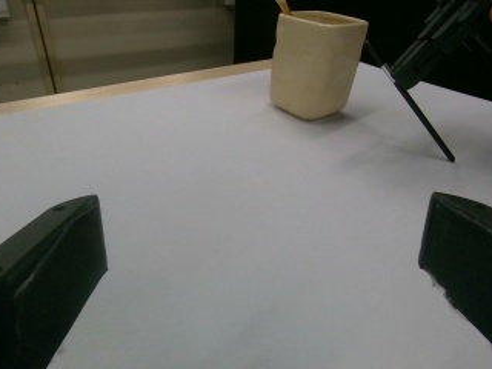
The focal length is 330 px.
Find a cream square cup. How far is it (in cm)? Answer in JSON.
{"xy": [320, 36], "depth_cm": 35.0}
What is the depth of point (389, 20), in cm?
88.7
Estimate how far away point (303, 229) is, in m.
0.251
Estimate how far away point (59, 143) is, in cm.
32.9
